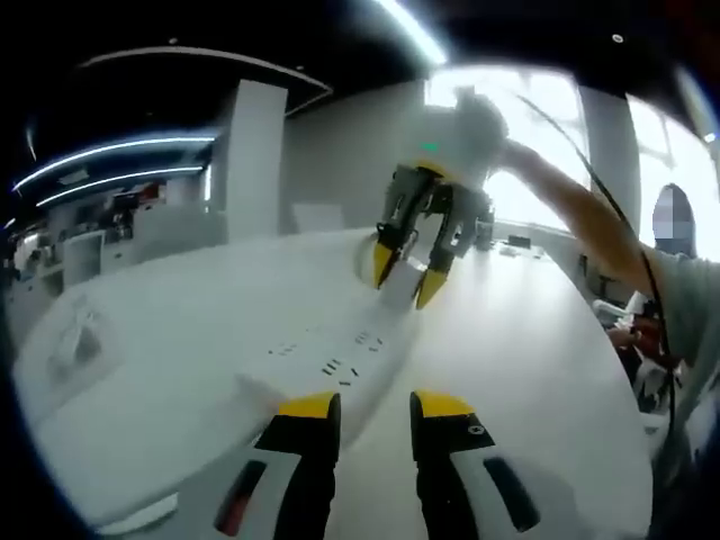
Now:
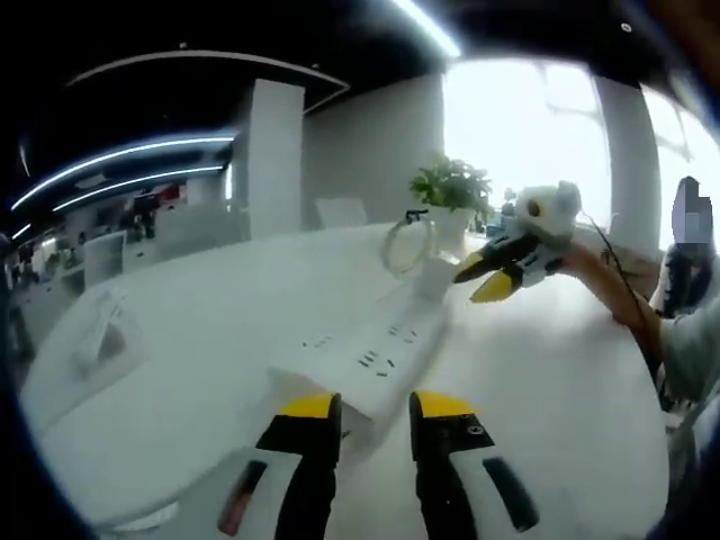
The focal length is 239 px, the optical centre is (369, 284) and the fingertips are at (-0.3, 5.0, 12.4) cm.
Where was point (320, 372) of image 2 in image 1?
[283, 380]
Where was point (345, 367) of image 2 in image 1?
[309, 375]
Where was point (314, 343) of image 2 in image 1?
[280, 351]
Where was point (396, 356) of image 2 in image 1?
[360, 364]
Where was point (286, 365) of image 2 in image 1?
[254, 372]
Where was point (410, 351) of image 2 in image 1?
[374, 360]
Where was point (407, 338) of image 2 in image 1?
[373, 346]
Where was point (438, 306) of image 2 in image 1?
[406, 314]
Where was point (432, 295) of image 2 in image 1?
[400, 302]
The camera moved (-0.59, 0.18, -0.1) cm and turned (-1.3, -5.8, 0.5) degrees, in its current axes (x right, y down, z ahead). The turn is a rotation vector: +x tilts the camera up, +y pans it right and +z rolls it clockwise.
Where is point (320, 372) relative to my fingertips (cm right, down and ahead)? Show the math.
In image 1: (283, 380)
Lens distortion: small
With the camera's turn undone = (283, 380) rotated by (1.3, 5.8, -0.5) degrees = (311, 372)
Parallax in x = 311 - 320 = -9 px, too small to triangulate
Depth ≈ 14.3 cm
Right of the camera ≈ -3.1 cm
Down from the camera ≈ 5.6 cm
Offset = (right, down, depth) - fingertips = (-3.1, 5.6, 14.3) - (-0.3, 5.0, 12.4) = (-2.8, 0.6, 1.9) cm
Between the fingers? no
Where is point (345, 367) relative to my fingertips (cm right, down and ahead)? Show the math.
In image 1: (309, 375)
Lens distortion: small
With the camera's turn undone = (309, 375) rotated by (1.3, 5.8, -0.5) degrees = (335, 368)
Parallax in x = 335 - 345 = -10 px
Pixels from centre = 335 - 369 = -34 px
Depth = (focal length · move right - pixels from centre · move ahead) / parallax = (239 · (-0.59) - (-34) · (-0.1)) / (-10) = (-141.01 - 3.4) / (-10) = -144.41 / (-10) = 14.4 cm
Right of the camera ≈ -1.5 cm
Down from the camera ≈ 5.2 cm
Offset = (right, down, depth) - fingertips = (-1.5, 5.2, 14.4) - (-0.3, 5.0, 12.4) = (-1.2, 0.2, 2.0) cm
Between the fingers? no
